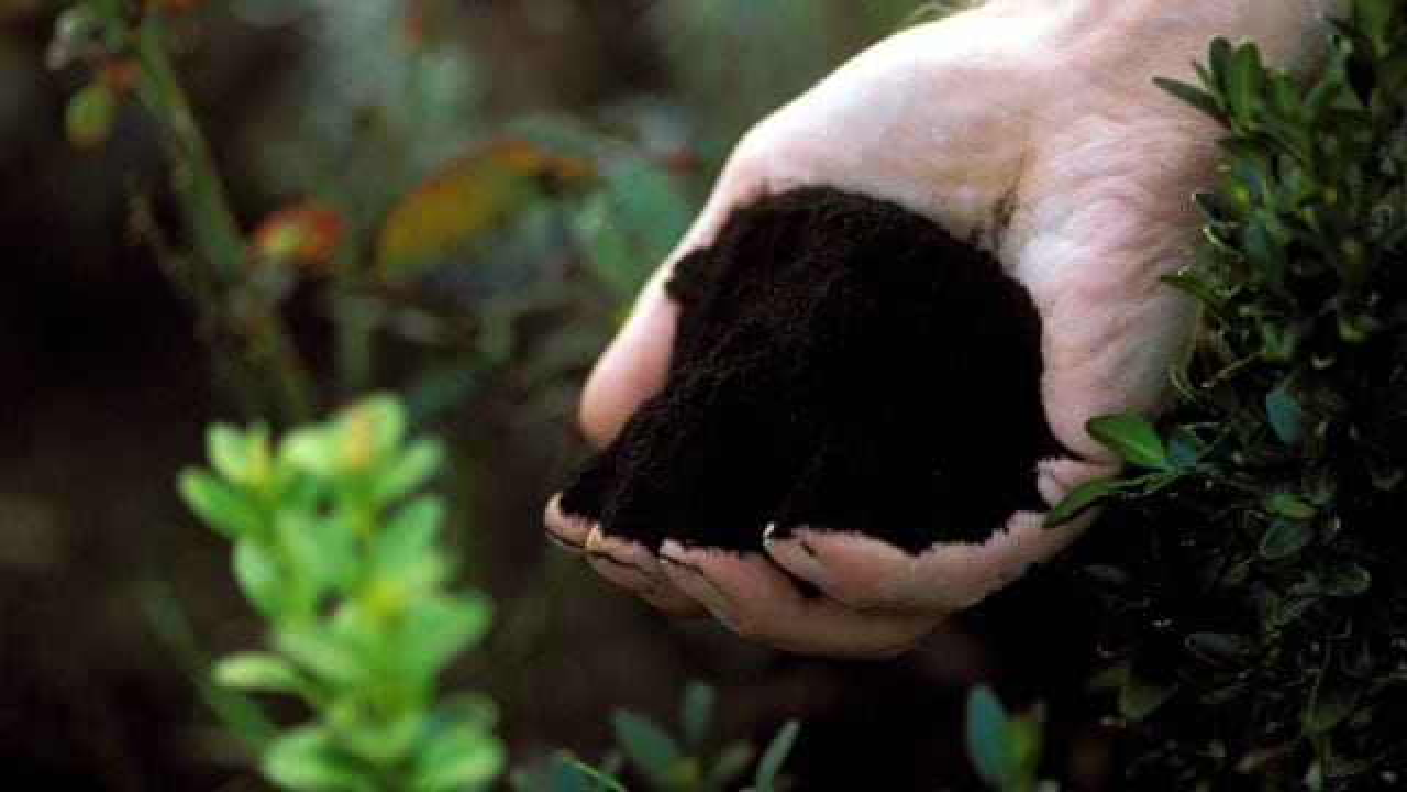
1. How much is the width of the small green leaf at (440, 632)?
around 1.2cm
